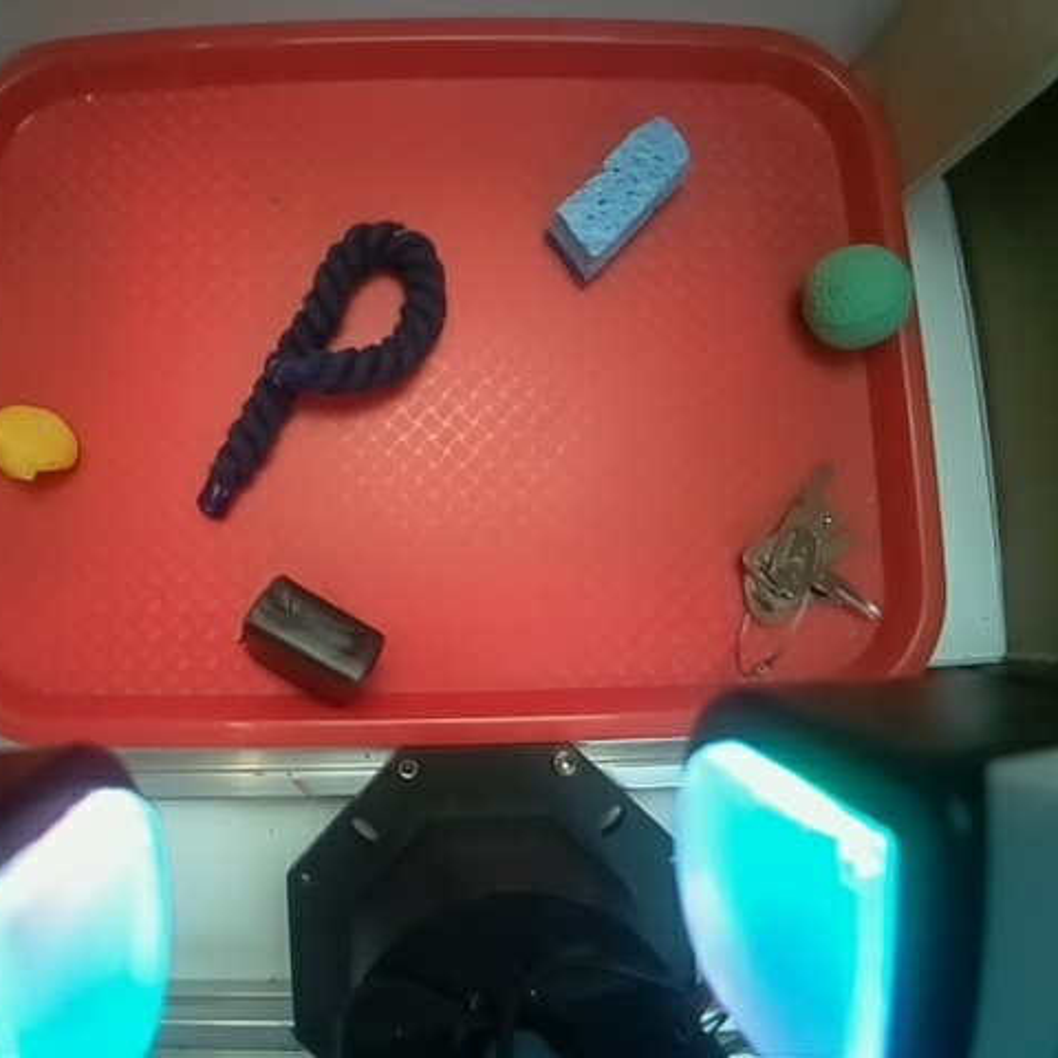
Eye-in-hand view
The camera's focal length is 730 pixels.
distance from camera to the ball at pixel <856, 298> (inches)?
11
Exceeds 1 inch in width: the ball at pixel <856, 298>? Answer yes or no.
Yes
